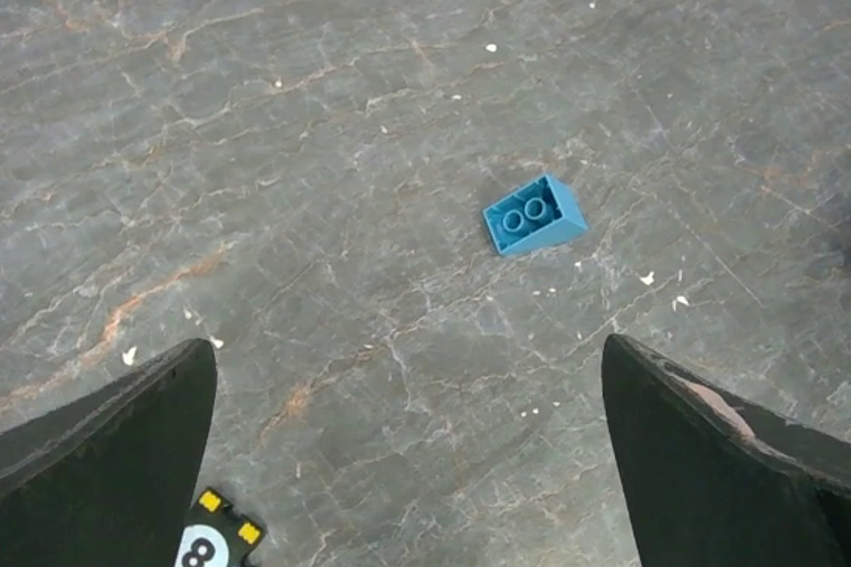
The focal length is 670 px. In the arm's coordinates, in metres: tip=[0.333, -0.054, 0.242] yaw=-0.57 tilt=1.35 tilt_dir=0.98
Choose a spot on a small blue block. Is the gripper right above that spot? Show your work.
Small blue block: at (533, 219)
Going straight down, the gripper lands at: (370, 499)
Error right in the picture ≈ 0.095 m
Error up in the picture ≈ 0.162 m
Picture right, in the arm's axes = (cos(yaw), sin(yaw)) = (cos(-0.57), sin(-0.57)) = (0.842, -0.540)
Picture up, in the arm's axes = (-sin(yaw), cos(yaw)) = (0.540, 0.842)
Move = error right × picture right + error up × picture up = 0.095 × (0.842, -0.540) + 0.162 × (0.540, 0.842) = (0.167, 0.085) m
New position = tip + move = (0.333, -0.054) + (0.167, 0.085) = (0.500, 0.031) m
Length of the move = √(0.167² + 0.085²) = 0.187 m
Lined up (within 0.02 m)? 0.187 ≥ 0.02, so no
